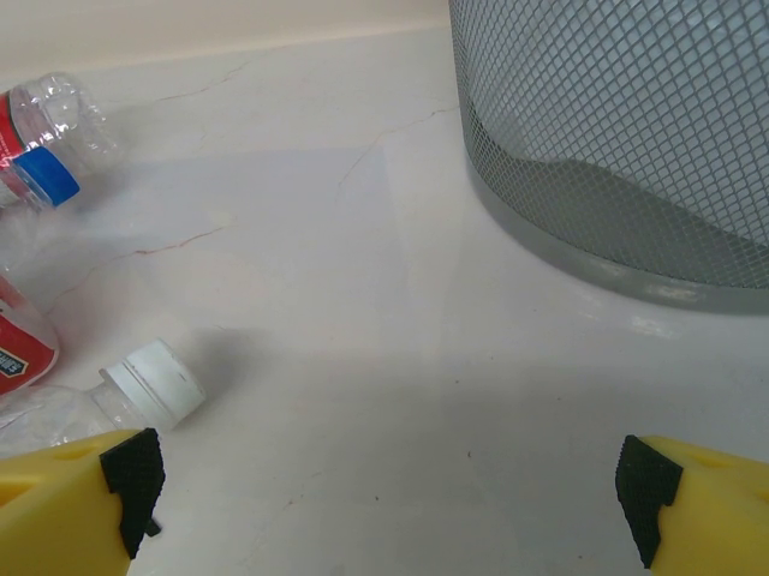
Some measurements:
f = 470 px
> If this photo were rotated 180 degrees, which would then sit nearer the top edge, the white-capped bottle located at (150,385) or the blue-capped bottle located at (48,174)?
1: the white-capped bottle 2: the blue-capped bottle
1
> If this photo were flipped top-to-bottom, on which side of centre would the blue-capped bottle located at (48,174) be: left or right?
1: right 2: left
2
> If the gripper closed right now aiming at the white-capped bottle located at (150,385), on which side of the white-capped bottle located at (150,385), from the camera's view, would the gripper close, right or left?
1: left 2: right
2
